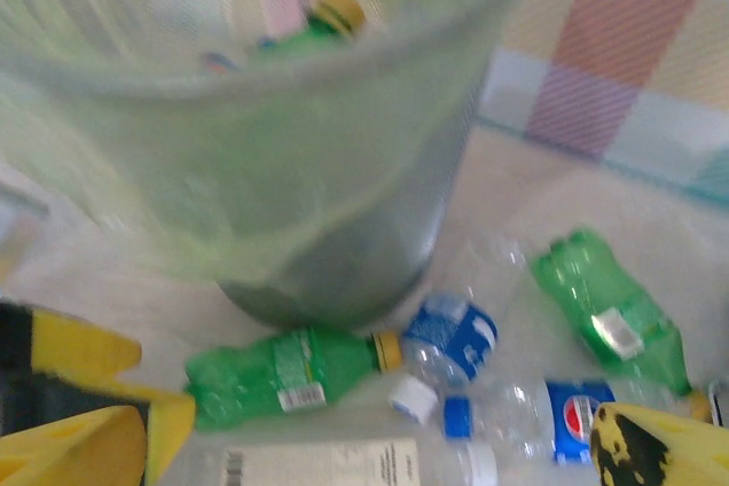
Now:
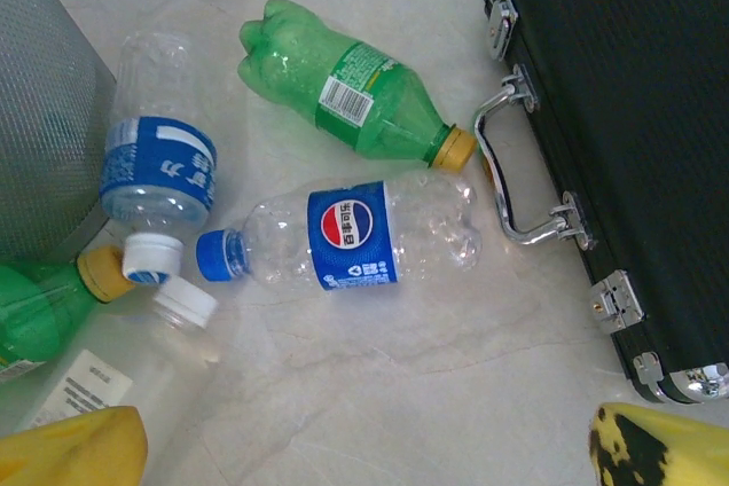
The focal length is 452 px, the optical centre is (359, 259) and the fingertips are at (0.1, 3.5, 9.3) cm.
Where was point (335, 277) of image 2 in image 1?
[566, 456]
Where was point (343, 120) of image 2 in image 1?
[607, 343]
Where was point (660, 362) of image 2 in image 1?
out of view
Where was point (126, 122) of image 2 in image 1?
[457, 299]
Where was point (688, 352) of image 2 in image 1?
out of view
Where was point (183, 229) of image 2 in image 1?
[445, 388]
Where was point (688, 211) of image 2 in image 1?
out of view
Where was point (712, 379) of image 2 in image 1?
out of view
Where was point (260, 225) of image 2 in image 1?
[504, 402]
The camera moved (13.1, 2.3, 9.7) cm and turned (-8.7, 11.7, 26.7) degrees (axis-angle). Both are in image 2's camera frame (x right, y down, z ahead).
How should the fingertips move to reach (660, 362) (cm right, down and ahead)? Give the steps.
Match in image 1: out of view, so can't triangulate
Estimated depth: about 20.5 cm
Right of the camera: about 13.9 cm
Down from the camera: about 4.7 cm
From the fingertips = (right, down, depth) - fingertips = (13.9, 4.7, 20.5) - (0.1, 3.5, 9.3) = (13.8, 1.2, 11.2) cm
Would the fingertips close on that exact spot? no
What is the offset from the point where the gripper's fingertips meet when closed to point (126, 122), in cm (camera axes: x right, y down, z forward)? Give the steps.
Match in image 1: (457, 299)
Lens distortion: small
With the camera's turn undone = (457, 299) rotated by (8.7, -11.7, -26.7) degrees = (358, 206)
Shift in x = 358 - 126 = 232 px
Pixels from centre = 358 - 359 = -1 px
Depth = (focal length * move right - pixels from centre * move ahead) / shift = (452 * 13.1 - (-1) * 9.7) / 232 = (5921.2 - (-9.7)) / 232 = 5930.9 / 232 = 25.6 cm
Right of the camera: about -13.3 cm
Down from the camera: about -7.9 cm
From the fingertips = (right, down, depth) - fingertips = (-13.3, -7.9, 25.6) - (0.1, 3.5, 9.3) = (-13.4, -11.4, 16.3) cm
Would the fingertips close on that exact spot? no
